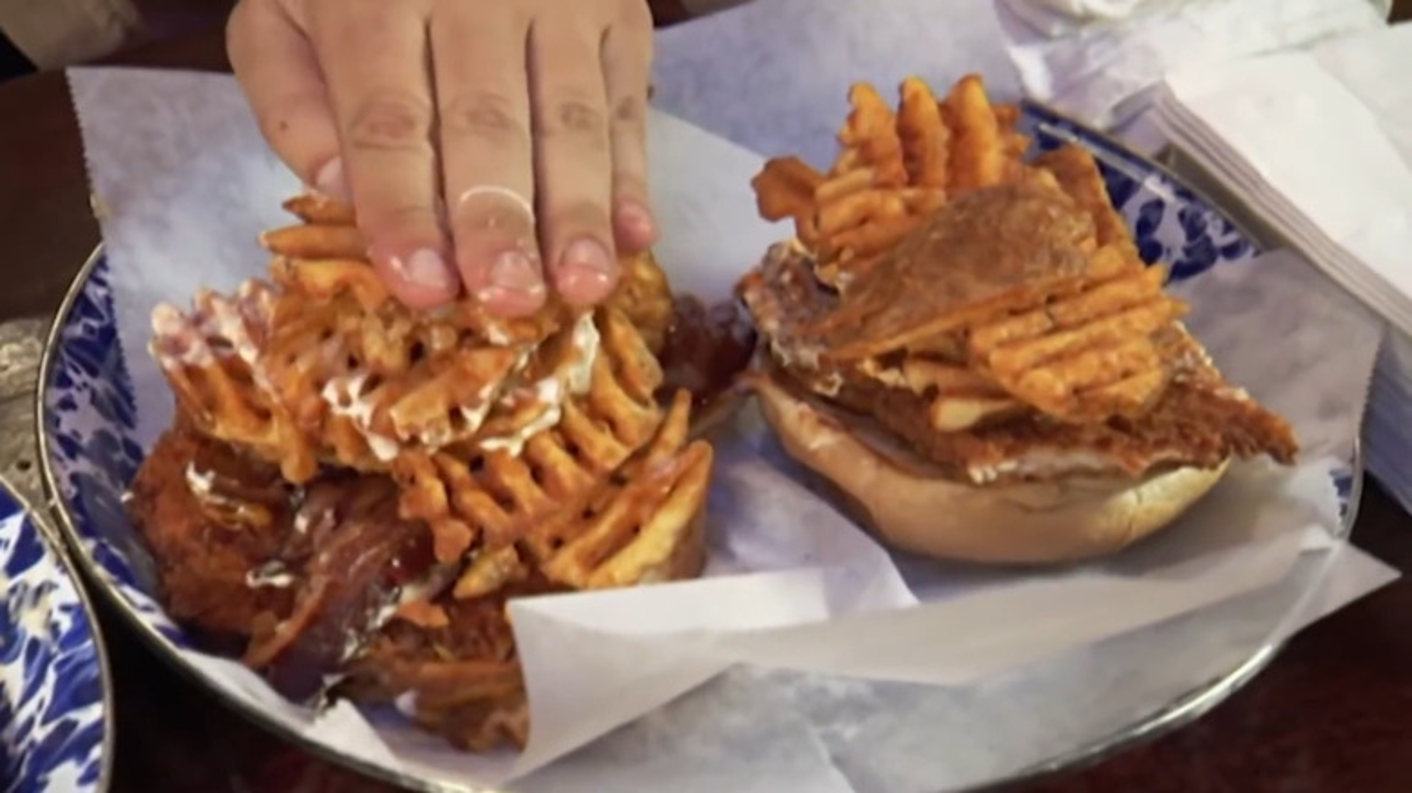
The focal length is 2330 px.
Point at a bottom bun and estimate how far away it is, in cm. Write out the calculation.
Pixel: (976, 509)
Endpoints: (784, 448), (1179, 516)
Size in the image = sqrt((1179 - 784)^2 + (516 - 448)^2) = 401 px
Actual size: about 9.0 cm
Distance = focal length * actual size / size in the image = 2330 * 9.0 / 401 = 52.3 cm
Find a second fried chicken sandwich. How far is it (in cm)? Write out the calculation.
Pixel: (1000, 377)
Endpoints: (750, 312), (1293, 442)
Size in the image = sqrt((1293 - 750)^2 + (442 - 312)^2) = 558 px
Actual size: about 12.4 cm
Distance = focal length * actual size / size in the image = 2330 * 12.4 / 558 = 51.8 cm
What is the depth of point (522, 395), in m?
0.509
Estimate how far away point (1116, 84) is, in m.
0.689
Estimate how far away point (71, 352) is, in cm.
56.9
